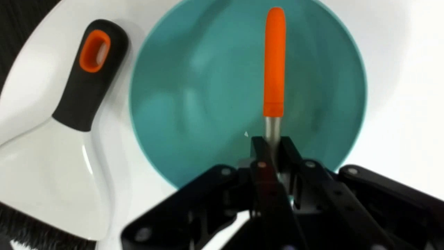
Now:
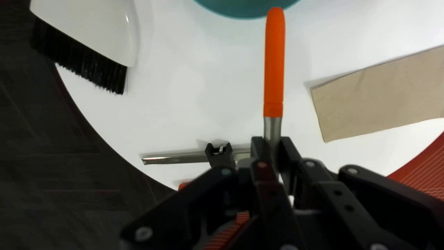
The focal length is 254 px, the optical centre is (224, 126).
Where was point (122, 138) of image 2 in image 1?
out of view
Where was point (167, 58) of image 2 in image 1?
hidden
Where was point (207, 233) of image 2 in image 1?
on the gripper
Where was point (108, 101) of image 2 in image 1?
out of view
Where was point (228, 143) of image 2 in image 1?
out of view
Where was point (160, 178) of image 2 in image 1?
out of view
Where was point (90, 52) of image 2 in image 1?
[51, 230]
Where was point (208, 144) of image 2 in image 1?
out of view
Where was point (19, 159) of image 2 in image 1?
out of view
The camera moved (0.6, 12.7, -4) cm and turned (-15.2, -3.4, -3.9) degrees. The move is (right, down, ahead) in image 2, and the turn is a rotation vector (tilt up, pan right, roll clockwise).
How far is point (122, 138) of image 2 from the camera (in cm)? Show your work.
Same point in image 1: out of view, so can't triangulate
Estimated depth ≈ 45.5 cm
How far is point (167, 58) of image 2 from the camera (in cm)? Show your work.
Same point in image 1: hidden, so can't triangulate
Estimated depth ≈ 36.1 cm
